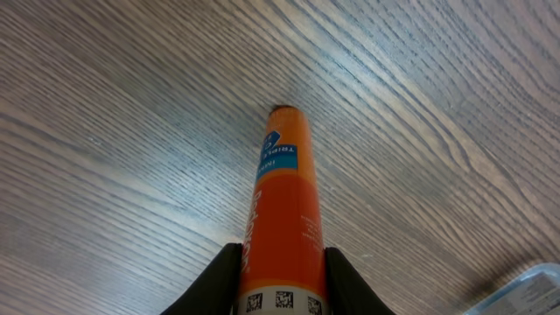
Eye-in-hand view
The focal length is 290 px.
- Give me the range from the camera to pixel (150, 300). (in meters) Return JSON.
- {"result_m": 0.24}
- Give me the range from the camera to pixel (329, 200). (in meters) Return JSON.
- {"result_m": 0.20}
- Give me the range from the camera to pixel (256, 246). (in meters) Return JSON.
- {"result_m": 0.08}
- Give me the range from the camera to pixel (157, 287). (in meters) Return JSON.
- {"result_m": 0.23}
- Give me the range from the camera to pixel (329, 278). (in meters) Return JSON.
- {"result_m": 0.08}
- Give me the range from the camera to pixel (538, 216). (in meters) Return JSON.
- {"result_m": 0.21}
